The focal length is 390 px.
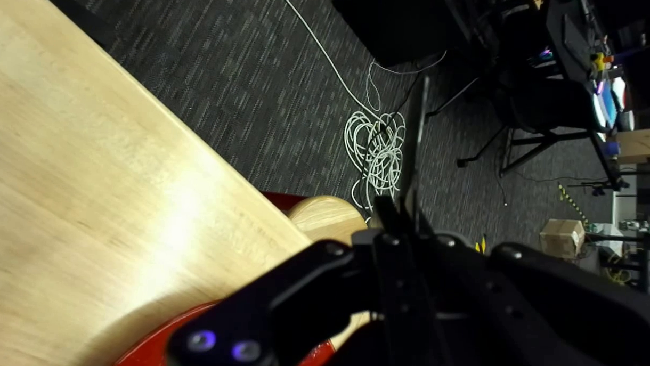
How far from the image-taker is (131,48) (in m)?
1.25

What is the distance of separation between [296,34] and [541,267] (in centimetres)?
180.6

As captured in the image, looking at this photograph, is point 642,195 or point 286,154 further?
point 642,195

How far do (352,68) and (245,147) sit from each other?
842 millimetres

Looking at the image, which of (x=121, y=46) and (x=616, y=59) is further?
(x=616, y=59)

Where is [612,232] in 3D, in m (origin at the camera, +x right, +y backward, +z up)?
(3.188, -4.328, -0.550)

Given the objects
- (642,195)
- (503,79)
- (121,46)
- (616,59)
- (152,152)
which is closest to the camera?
(152,152)

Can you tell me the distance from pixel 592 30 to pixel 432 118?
3.368 ft

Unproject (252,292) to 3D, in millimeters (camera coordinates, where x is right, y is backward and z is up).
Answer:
(-18, -99, -28)

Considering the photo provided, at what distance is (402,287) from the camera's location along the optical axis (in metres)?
0.10

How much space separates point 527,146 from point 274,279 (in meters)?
4.24

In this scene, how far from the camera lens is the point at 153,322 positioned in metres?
0.28

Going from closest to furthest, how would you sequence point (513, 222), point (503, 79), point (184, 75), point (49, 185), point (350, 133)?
point (49, 185) < point (184, 75) < point (350, 133) < point (503, 79) < point (513, 222)

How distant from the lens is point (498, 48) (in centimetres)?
287.0

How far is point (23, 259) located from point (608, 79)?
2935 millimetres

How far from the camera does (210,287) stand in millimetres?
305

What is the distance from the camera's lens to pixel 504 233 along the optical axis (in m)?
3.43

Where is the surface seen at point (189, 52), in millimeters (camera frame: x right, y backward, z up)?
(-480, -1389, 464)

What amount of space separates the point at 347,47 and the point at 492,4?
152.8 cm

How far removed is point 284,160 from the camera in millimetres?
1680

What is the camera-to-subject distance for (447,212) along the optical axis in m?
2.75

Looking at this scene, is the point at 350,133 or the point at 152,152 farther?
the point at 350,133

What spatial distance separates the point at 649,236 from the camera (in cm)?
390.7
